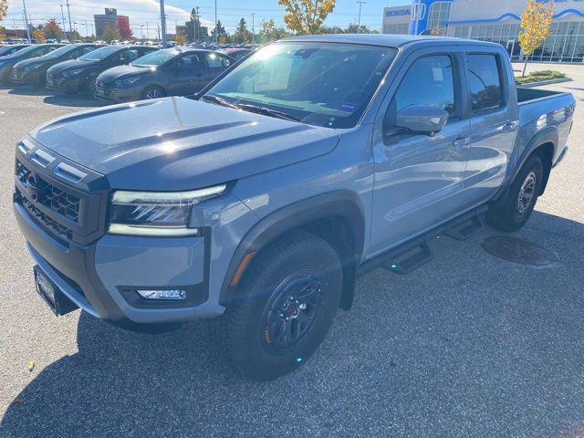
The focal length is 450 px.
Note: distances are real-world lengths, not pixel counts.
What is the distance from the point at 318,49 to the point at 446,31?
198 feet

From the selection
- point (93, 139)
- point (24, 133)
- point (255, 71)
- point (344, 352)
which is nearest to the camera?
point (93, 139)

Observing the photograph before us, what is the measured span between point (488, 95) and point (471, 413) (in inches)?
104

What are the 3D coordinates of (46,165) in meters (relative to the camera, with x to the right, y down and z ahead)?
(-1.23, -0.27, 2.27)

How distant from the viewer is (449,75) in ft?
11.2

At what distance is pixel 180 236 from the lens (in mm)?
1981

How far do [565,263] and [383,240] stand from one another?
91.3 inches

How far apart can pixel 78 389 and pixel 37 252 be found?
2.62 ft

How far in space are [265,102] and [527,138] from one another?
111 inches

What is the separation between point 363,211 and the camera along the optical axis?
2.70 metres

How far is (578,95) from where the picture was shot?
687 inches

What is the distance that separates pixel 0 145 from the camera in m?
8.12

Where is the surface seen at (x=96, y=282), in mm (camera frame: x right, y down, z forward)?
(-881, 286, 2033)

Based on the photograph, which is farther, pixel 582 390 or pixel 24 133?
pixel 24 133

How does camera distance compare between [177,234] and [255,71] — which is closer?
[177,234]

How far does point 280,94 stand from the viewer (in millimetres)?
3203

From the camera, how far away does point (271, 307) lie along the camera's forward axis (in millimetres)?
2402

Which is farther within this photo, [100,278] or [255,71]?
[255,71]

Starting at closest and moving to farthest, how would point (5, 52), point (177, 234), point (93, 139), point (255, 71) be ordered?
point (177, 234) < point (93, 139) < point (255, 71) < point (5, 52)

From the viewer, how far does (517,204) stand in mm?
4754

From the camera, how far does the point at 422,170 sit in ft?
10.2

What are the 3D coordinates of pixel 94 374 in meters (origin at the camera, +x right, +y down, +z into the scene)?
(-1.16, 0.91, 2.65)

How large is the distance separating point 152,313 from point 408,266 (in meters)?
2.00
